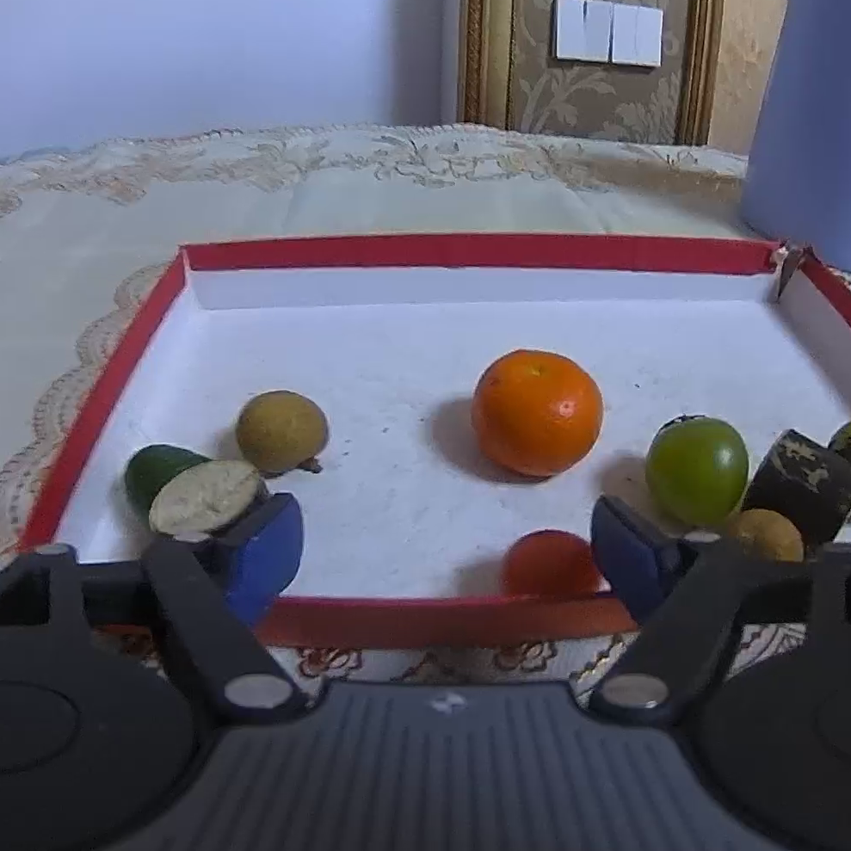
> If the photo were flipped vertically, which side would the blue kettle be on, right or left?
Right.
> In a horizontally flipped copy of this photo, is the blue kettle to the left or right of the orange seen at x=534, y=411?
Left.
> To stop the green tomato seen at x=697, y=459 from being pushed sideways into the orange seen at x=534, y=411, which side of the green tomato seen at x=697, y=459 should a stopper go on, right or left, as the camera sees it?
Left.
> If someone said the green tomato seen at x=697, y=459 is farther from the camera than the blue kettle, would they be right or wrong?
Wrong.
